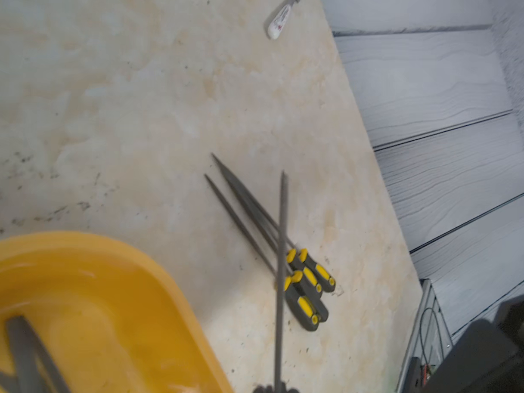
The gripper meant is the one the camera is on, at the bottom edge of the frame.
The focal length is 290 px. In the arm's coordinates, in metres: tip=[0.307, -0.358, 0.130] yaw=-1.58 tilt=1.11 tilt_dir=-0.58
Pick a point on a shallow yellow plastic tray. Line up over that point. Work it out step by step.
Shallow yellow plastic tray: pixel (129, 267)
Going straight down, the gripper lands at: (125, 374)
Gap right in the picture: about -0.028 m
Gap up in the picture: about 0.043 m
Picture right, in the arm's axes = (cos(yaw), sin(yaw)) = (cos(-1.58), sin(-1.58)) = (-0.009, -1.000)
Picture up, in the arm's axes = (-sin(yaw), cos(yaw)) = (1.000, -0.009)
Move = gap right * picture right + gap up * picture up = -0.028 * (-0.009, -1.000) + 0.043 * (1.000, -0.009) = (0.043, 0.028) m
New position = tip + move = (0.307, -0.358) + (0.043, 0.028) = (0.350, -0.330) m
Length of the move = sqrt(0.043^2 + 0.028^2) = 0.051 m
Lined up before the move (within 0.02 m)? 0.051 >= 0.02, so no
